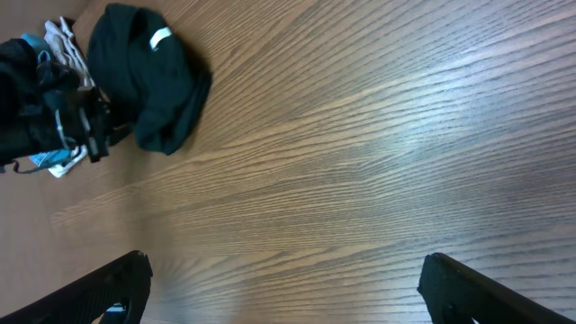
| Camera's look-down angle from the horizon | 56 degrees |
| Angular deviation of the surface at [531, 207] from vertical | 90 degrees |
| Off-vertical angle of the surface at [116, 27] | 88 degrees |
